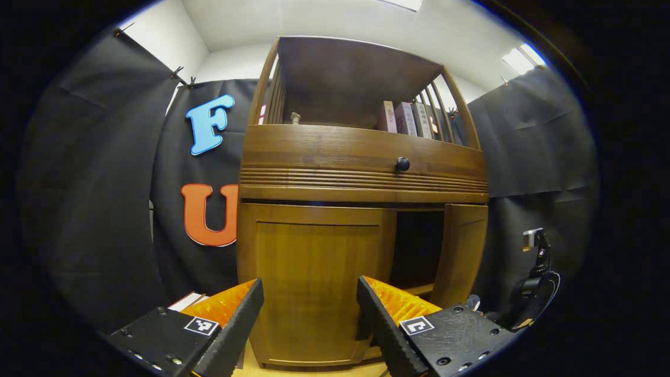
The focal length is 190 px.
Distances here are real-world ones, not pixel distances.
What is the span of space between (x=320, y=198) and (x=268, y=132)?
0.517ft

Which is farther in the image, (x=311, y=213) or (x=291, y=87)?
(x=291, y=87)

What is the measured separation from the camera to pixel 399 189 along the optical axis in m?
0.325

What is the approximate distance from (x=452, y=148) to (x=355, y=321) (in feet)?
1.530

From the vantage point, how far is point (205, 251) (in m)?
0.627

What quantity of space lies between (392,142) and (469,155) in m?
0.219

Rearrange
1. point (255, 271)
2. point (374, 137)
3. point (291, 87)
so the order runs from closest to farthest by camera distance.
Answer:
point (255, 271) → point (374, 137) → point (291, 87)

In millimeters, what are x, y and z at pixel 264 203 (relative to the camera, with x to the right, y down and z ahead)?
(-112, 28, 288)

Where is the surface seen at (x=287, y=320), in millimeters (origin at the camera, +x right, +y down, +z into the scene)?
(-85, 295, 281)

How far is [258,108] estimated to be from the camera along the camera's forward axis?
1.098 ft

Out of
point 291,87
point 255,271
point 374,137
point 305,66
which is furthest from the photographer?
point 291,87

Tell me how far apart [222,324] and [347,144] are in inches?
12.53

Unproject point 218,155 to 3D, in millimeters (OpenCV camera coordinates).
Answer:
(-495, -171, 700)

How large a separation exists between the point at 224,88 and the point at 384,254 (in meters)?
1.119

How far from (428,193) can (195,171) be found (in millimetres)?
845

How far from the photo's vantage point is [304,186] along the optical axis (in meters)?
0.297

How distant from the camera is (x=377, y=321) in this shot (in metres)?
0.086

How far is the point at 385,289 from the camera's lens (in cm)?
11.7

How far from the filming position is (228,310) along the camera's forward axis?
0.249ft

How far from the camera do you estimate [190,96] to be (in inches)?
27.39

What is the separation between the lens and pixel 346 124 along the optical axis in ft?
2.460

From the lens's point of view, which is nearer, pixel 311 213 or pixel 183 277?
pixel 311 213

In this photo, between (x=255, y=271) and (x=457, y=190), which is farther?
(x=457, y=190)
